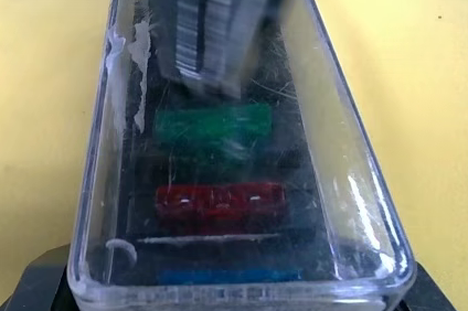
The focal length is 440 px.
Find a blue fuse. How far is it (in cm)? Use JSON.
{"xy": [203, 277], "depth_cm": 5.6}
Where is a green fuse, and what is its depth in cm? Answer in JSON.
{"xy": [222, 133], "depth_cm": 7.1}
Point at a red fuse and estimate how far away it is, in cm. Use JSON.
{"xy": [247, 206], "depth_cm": 6.3}
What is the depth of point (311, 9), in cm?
7.7
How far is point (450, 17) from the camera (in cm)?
14.7
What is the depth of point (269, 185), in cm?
6.5
